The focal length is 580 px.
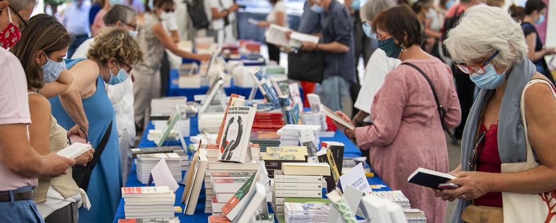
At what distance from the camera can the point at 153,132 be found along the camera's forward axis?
4039 millimetres

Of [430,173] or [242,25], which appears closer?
[430,173]

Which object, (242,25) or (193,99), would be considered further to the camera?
(242,25)

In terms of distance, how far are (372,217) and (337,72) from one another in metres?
4.49

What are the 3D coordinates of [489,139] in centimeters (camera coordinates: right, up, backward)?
(82, -11, -225)

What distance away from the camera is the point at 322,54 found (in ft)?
19.5

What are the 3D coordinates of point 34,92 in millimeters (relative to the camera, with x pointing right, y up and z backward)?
(-937, 75, -2244)

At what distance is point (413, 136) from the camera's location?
3.02 m

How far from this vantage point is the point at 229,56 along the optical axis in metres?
8.28

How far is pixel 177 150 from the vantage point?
132 inches

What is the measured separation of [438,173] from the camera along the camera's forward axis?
7.12 ft

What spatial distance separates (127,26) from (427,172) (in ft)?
10.9

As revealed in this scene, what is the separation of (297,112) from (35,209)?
83.8 inches

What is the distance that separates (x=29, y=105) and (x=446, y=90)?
2.00 meters

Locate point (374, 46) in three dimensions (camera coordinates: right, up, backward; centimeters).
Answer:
(130, 87, -787)

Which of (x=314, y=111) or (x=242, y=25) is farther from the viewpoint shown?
(x=242, y=25)

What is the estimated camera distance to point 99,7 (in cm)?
707

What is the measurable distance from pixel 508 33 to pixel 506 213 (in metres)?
0.66

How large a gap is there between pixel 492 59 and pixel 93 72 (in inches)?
79.5

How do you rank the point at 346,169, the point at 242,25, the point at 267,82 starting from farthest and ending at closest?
the point at 242,25 > the point at 267,82 > the point at 346,169

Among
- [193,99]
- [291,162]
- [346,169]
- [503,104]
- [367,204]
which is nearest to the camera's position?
[367,204]

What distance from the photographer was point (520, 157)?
212cm

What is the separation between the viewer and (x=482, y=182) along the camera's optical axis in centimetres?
217
